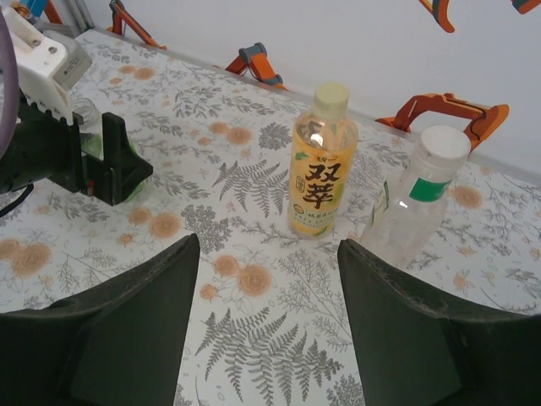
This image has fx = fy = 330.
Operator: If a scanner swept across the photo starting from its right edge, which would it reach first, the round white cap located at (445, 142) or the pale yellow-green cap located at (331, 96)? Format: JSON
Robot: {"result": "the round white cap"}
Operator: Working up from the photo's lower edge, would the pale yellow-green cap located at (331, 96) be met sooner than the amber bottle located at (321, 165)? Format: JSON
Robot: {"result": "no"}
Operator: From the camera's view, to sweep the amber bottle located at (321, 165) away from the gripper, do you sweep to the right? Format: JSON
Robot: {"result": "yes"}
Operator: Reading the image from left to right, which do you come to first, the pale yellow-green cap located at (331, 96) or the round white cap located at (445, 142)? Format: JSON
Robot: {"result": "the pale yellow-green cap"}
